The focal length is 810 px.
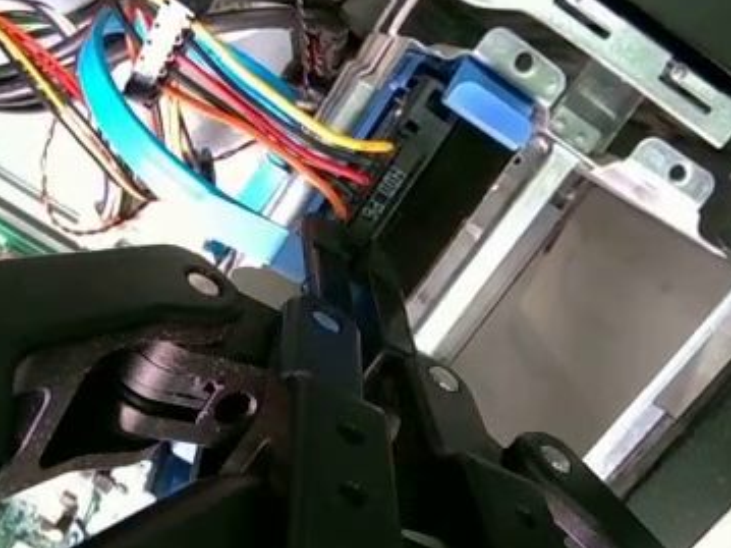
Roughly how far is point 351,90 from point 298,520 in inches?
4.20

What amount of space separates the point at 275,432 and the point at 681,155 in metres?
0.10

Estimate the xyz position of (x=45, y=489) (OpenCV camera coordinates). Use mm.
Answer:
(-139, 94, 333)

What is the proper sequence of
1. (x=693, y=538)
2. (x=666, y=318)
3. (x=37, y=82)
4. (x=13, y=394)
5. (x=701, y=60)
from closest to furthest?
(x=13, y=394) → (x=701, y=60) → (x=693, y=538) → (x=666, y=318) → (x=37, y=82)

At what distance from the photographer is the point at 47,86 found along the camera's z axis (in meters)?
0.22

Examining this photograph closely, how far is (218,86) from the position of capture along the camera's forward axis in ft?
0.50

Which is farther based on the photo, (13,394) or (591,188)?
(591,188)

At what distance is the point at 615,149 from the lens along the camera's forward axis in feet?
0.53

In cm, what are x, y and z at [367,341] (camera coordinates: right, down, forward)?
(0.0, 1.1, 13.2)

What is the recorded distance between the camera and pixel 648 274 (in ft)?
0.74

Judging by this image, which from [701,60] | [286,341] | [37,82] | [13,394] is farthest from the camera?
[37,82]

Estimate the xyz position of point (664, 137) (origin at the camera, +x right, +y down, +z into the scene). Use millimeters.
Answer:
(56, -25, 159)

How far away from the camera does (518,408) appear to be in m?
0.26

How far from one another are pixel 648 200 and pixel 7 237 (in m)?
0.23

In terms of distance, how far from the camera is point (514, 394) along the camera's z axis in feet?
0.89

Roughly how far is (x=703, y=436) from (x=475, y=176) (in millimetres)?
67

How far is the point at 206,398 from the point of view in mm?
112

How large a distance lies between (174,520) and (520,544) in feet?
0.13

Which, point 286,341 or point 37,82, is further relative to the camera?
point 37,82

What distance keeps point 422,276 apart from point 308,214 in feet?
0.09

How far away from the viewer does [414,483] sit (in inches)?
4.27

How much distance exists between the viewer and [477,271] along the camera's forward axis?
6.61 inches

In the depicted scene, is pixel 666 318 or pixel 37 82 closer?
pixel 666 318
